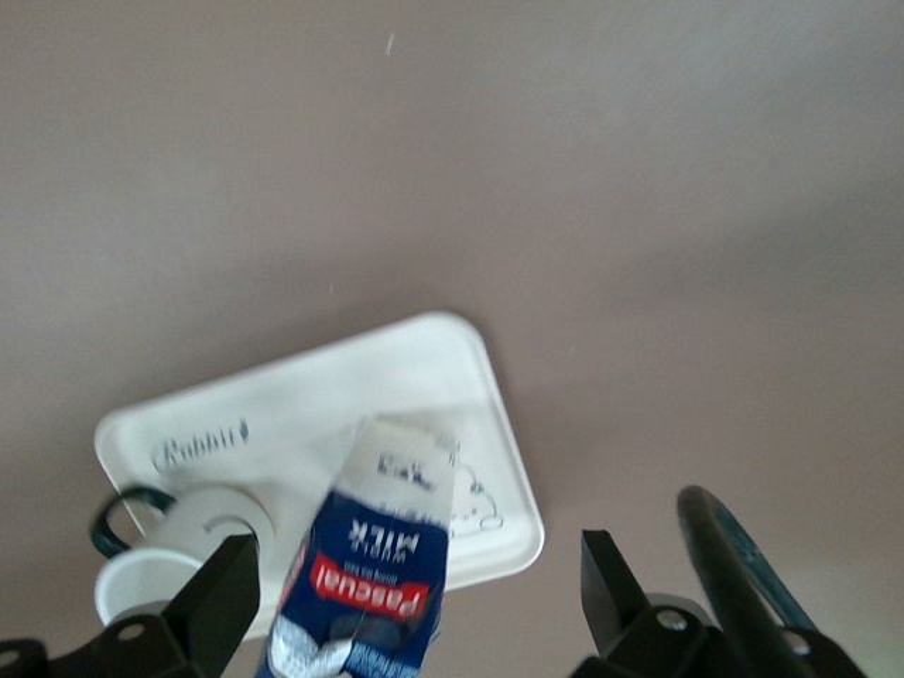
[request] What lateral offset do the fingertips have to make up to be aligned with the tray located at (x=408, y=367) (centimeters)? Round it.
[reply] 2 to the left
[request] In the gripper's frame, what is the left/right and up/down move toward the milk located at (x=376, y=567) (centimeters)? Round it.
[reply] 2 to the left, then 5 down
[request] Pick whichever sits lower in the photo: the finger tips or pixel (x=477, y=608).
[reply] pixel (x=477, y=608)
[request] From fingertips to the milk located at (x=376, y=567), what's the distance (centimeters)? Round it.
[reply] 10
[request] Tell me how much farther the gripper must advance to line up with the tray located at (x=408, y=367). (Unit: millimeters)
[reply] 232
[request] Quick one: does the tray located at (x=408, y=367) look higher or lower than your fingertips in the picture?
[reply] higher
